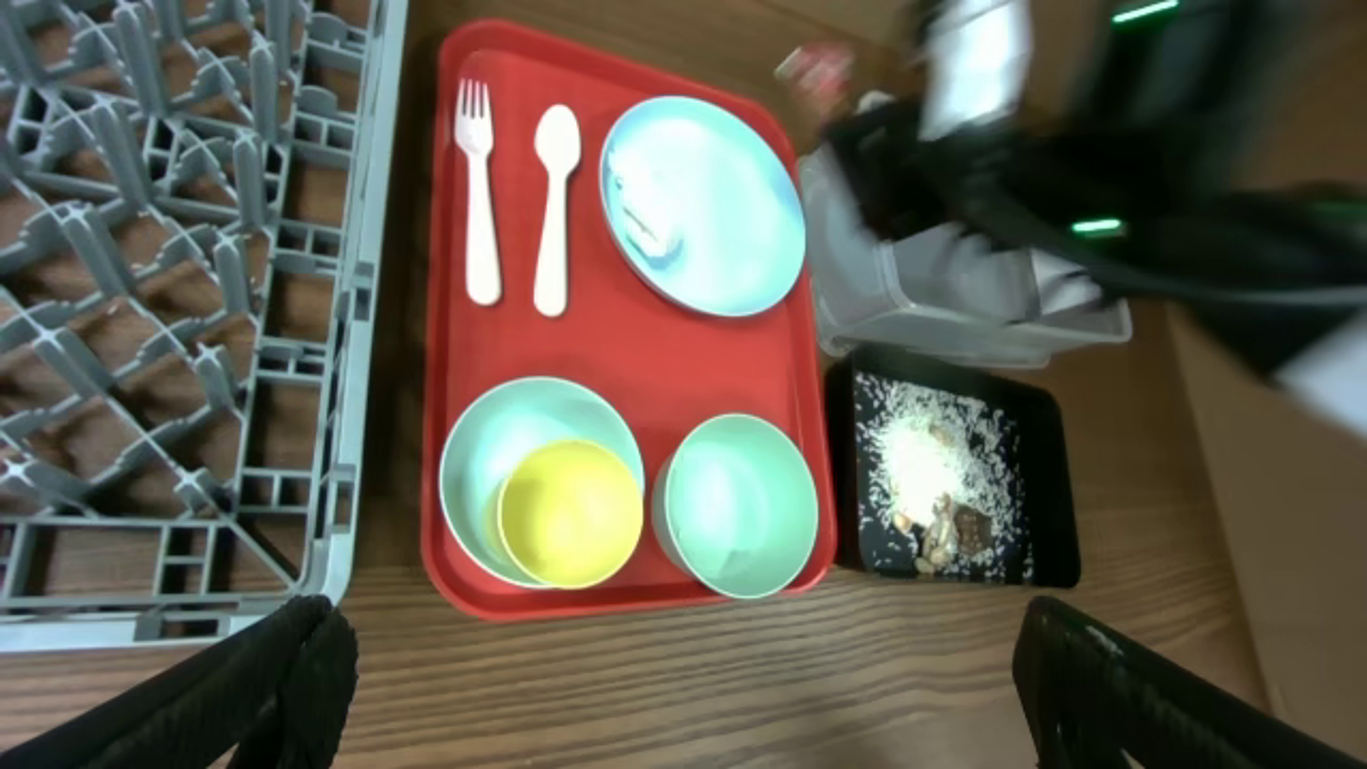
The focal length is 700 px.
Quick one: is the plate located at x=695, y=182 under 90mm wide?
no
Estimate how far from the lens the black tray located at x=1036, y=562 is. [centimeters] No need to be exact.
63cm
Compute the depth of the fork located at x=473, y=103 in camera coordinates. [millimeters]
469mm
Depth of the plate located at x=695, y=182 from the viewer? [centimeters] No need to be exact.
55cm
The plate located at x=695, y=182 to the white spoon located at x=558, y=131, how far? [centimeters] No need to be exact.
12cm
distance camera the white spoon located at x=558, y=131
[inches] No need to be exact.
19in
